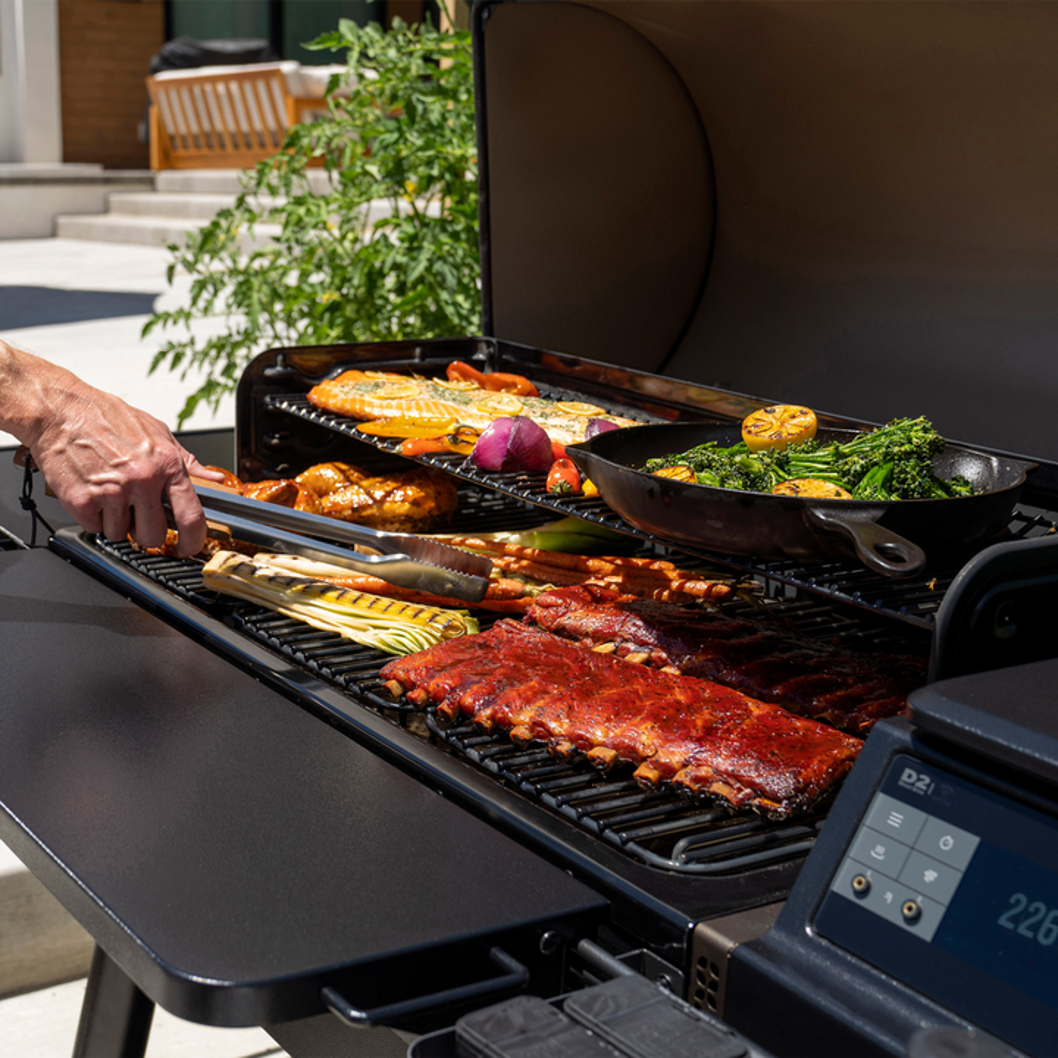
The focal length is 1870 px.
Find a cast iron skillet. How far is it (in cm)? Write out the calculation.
Pixel: (795, 516)
Endpoints: (575, 463), (1007, 520)
Apparent size = sqrt((1007 - 575)**2 + (520 - 463)**2) = 436 px
Real size ~ 28.3 cm
Depth = focal length * real size / apparent size = 1870 * 28.3 / 436 = 121.4 cm
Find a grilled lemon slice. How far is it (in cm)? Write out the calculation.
Pixel: (811, 490)
Endpoints: (775, 487), (851, 494)
Apparent size = sqrt((851 - 775)**2 + (494 - 487)**2) = 76 px
Real size ~ 5.2 cm
Depth = focal length * real size / apparent size = 1870 * 5.2 / 76 = 127.9 cm
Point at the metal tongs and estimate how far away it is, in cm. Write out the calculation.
Pixel: (335, 534)
Endpoints: (203, 507), (485, 584)
Apparent size = sqrt((485 - 203)**2 + (584 - 507)**2) = 292 px
Real size ~ 22.6 cm
Depth = focal length * real size / apparent size = 1870 * 22.6 / 292 = 144.7 cm
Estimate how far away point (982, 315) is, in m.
1.633
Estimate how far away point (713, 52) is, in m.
1.767
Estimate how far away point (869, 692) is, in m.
1.329
